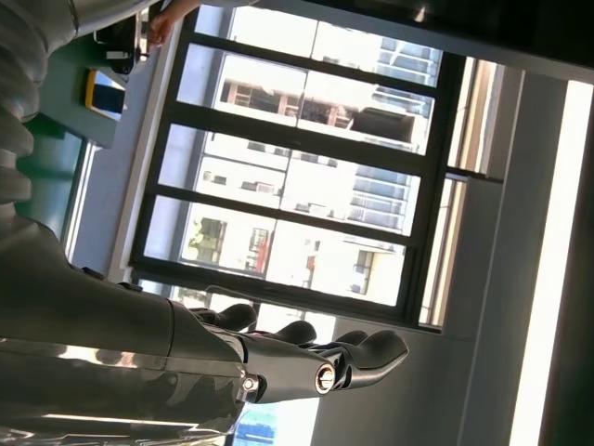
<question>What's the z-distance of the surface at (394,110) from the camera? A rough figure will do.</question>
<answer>about 3.1 m</answer>
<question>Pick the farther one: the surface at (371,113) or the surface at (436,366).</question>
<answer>the surface at (371,113)</answer>
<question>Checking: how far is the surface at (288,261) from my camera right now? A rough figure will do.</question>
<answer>about 3.0 m</answer>
